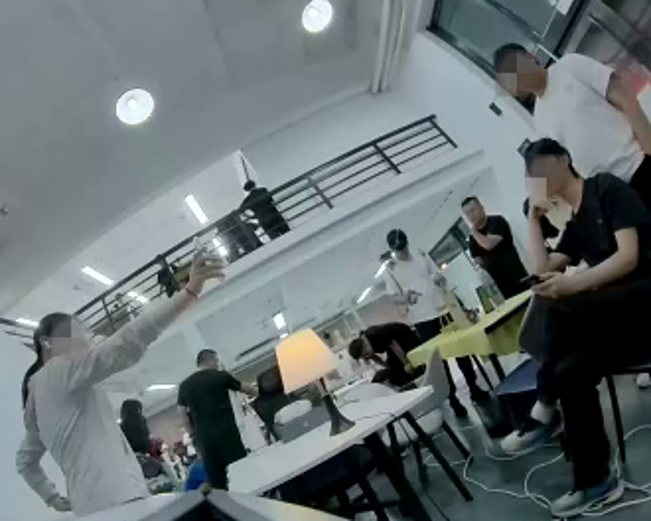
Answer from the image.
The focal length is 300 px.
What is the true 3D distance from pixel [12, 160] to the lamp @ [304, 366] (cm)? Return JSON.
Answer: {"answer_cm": 540.8}
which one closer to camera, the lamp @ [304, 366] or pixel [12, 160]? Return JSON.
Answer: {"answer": "lamp @ [304, 366]"}
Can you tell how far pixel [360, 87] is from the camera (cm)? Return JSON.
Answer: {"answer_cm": 562.8}
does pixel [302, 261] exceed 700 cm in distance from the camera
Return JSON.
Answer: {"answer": false}
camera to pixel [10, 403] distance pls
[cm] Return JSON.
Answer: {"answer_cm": 103.4}
